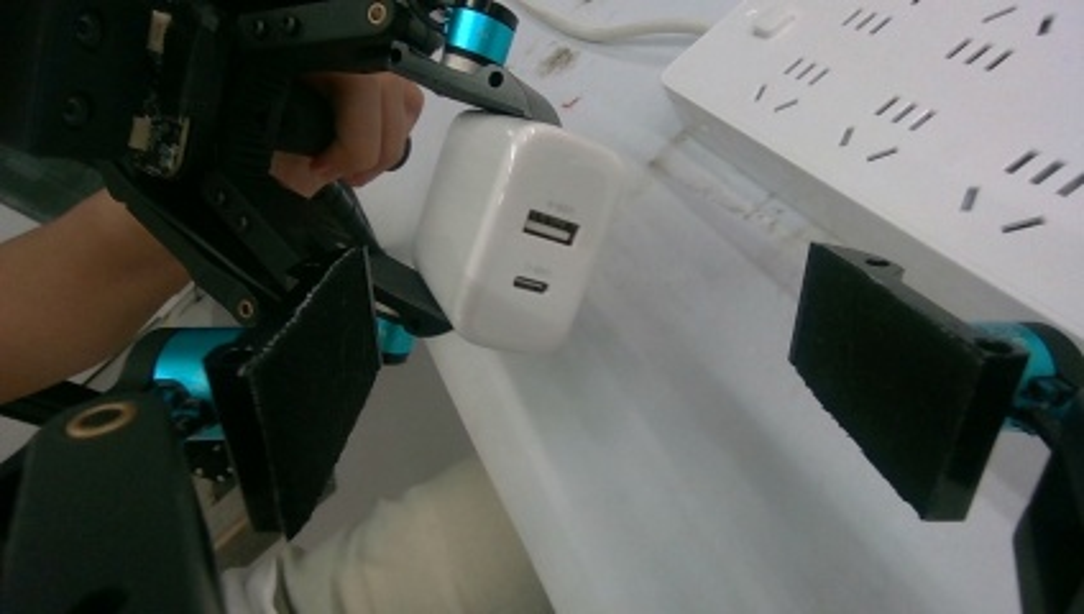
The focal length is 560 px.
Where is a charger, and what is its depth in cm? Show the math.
Pixel: (527, 182)
Edges: (466, 340), (550, 125)
Size in pixels = √((550 - 466)² + (340 - 125)²) = 231 px
Real size ≈ 4.8 cm
Depth = focal length · real size / size in pixels = 560 · 4.8 / 231 = 11.6 cm
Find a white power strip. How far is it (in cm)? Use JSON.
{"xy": [893, 108], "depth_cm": 16.8}
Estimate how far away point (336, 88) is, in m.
0.20
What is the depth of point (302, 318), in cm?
8.0
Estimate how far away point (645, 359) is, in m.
0.21
